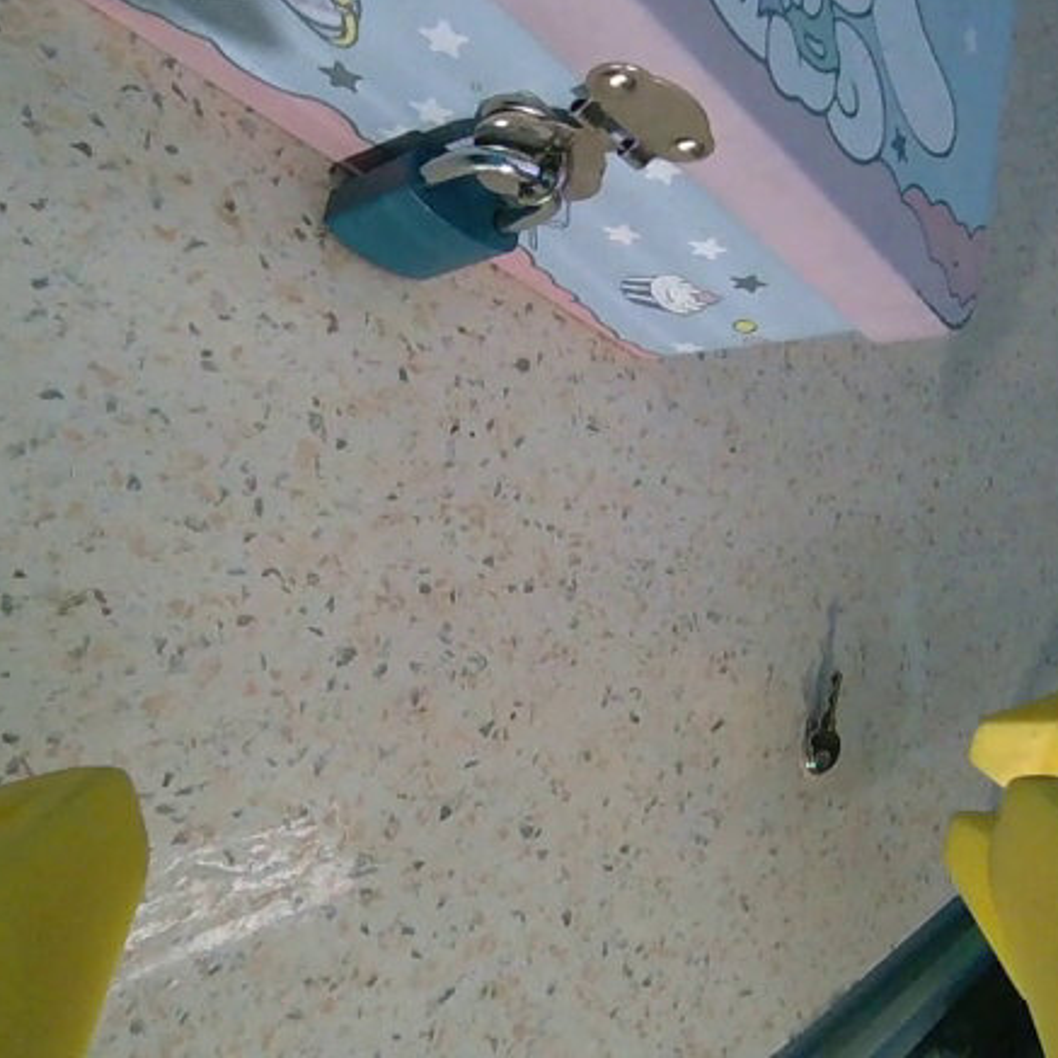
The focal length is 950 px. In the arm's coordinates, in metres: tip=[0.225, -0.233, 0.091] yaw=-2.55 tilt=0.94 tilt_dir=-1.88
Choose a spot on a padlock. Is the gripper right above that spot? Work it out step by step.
Padlock: at (424, 204)
Spot straight below the gripper: (198, 711)
Gap right in the picture: about 0.022 m
Gap up in the picture: about 0.080 m
Picture right, in the arm's axes = (cos(yaw), sin(yaw)) = (cos(-2.55), sin(-2.55)) = (-0.830, -0.558)
Picture up, in the arm's axes = (-sin(yaw), cos(yaw)) = (0.558, -0.830)
Move = gap right * picture right + gap up * picture up = 0.022 * (-0.830, -0.558) + 0.080 * (0.558, -0.830) = (0.026, -0.079) m
Target = tip + move = (0.225, -0.233) + (0.026, -0.079) = (0.251, -0.312) m
Length of the move = sqrt(0.026^2 + (-0.079)^2) = 0.083 m
Lined up (within 0.02 m)? 0.083 >= 0.02, so no
